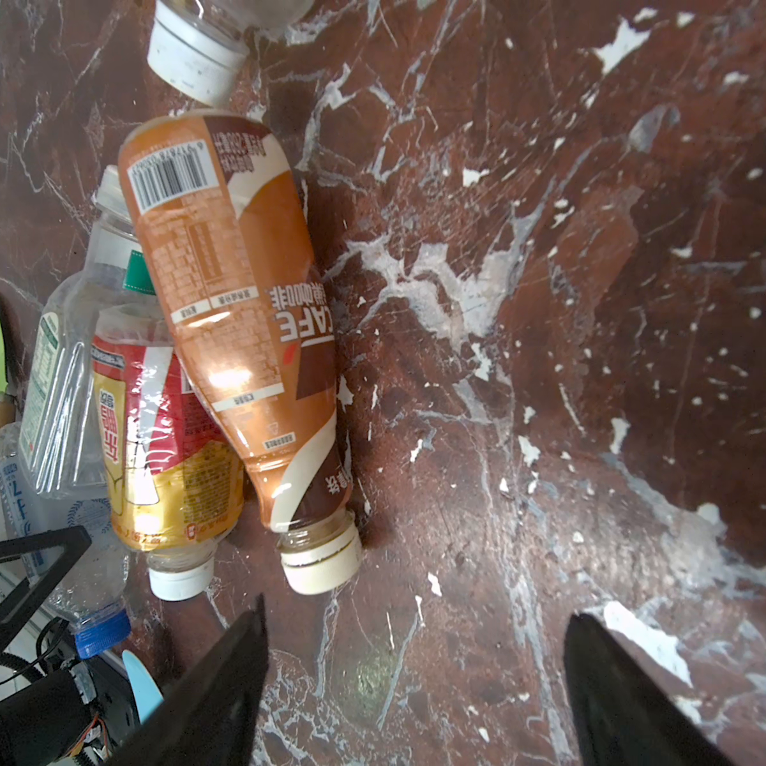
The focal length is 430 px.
Query: If the picture loses rows of pixels from its bottom, does the coffee bottle seen at (238, 318) outlast the red-and-gold bottle seen at (165, 438)?
Result: yes
Query: The red-and-gold bottle seen at (165, 438) should sit in the middle of the final image. Trimming is not allowed, only adding canvas: which side, right or left?
Result: left
